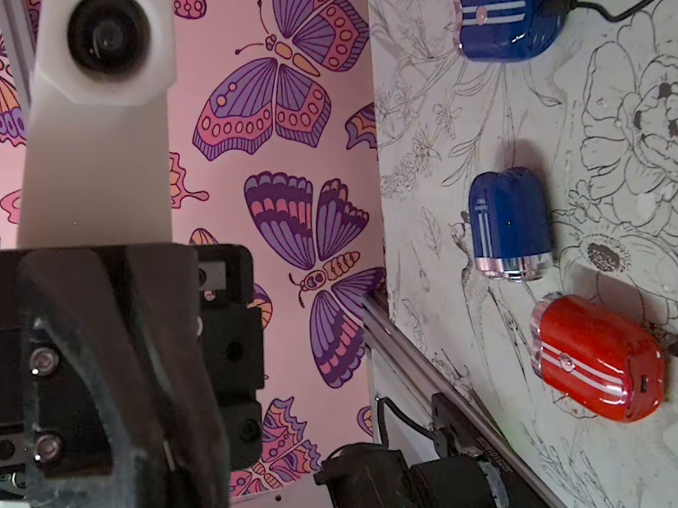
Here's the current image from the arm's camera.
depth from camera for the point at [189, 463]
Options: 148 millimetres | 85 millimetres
85 millimetres
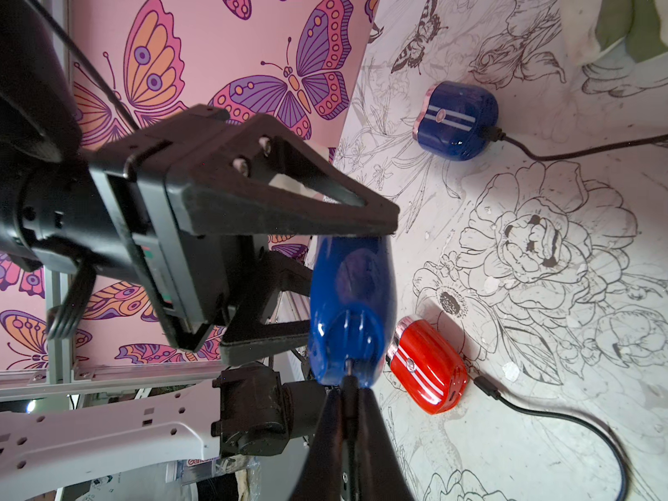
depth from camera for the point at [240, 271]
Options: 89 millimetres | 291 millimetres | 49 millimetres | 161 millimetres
161 millimetres
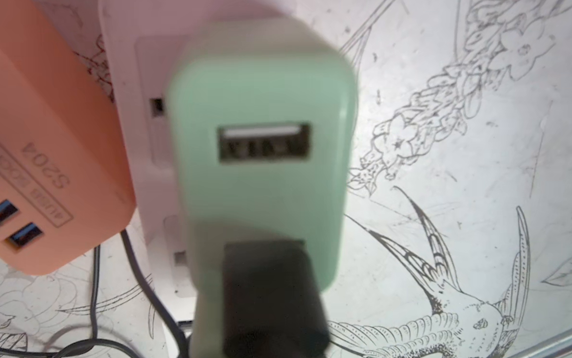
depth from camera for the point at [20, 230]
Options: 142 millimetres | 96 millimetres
96 millimetres
